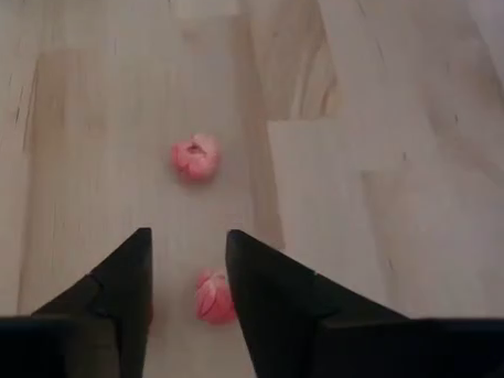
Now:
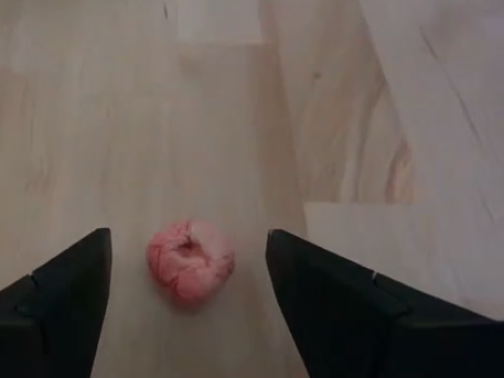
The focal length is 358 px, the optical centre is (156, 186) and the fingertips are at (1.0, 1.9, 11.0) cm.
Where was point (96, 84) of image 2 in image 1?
[126, 54]
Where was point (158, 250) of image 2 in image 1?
[176, 151]
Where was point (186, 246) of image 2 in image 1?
[192, 147]
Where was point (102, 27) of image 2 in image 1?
[124, 12]
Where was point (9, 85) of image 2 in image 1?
[68, 59]
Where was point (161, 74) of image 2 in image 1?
[169, 44]
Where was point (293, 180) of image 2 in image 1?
[260, 108]
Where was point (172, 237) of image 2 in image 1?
[184, 143]
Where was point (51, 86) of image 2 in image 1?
[96, 58]
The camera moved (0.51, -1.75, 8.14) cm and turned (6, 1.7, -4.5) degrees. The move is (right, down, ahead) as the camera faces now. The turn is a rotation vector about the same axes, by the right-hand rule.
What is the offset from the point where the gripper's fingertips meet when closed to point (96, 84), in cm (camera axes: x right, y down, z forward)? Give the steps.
In image 1: (126, 54)
Lens distortion: small
Without the rotation = (126, 54) rotated by (-6, -1.7, 4.5) degrees = (125, 93)
Parallax in x = 125 - 96 = 29 px
Pixels from centre = 125 - 156 = -31 px
Depth = (focal length * move right - pixels from centre * move ahead) / parallax = (358 * 0.51 - (-31) * 8.14) / 29 = (182.58 - (-252.34)) / 29 = 434.92 / 29 = 15.0 cm
Right of the camera = (x - centre x) * depth / focal length = (96 - 156) * 15.0 / 358 = -2.5 cm
Down from the camera = (y - centre y) * depth / focal length = (84 - 186) * 15.0 / 358 = -4.3 cm
From the fingertips = (right, down, depth) - fingertips = (-2.5, -4.3, 15.0) - (1.0, 1.9, 11.0) = (-3.5, -6.2, 4.0) cm
Between the fingers? no
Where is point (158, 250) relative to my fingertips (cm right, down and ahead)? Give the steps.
In image 1: (176, 151)
Lens distortion: small
Without the rotation = (176, 151) rotated by (-6, -1.7, 4.5) degrees = (166, 190)
Parallax in y = 190 - 250 = -60 px
Pixels from centre = 190 - 186 = 4 px
Depth = (focal length * move down - pixels from centre * move ahead) / parallax = (358 * (-1.75) - 4 * 8.14) / (-60) = (-626.5 - 32.56) / (-60) = -659.06 / (-60) = 11.0 cm
Right of the camera = (x - centre x) * depth / focal length = (158 - 156) * 11.0 / 358 = 0.1 cm
Down from the camera = (y - centre y) * depth / focal length = (250 - 186) * 11.0 / 358 = 2.0 cm
From the fingertips = (right, down, depth) - fingertips = (0.1, 2.0, 11.0) - (1.0, 1.9, 11.0) = (-0.9, 0.1, 0.0) cm
Between the fingers? yes
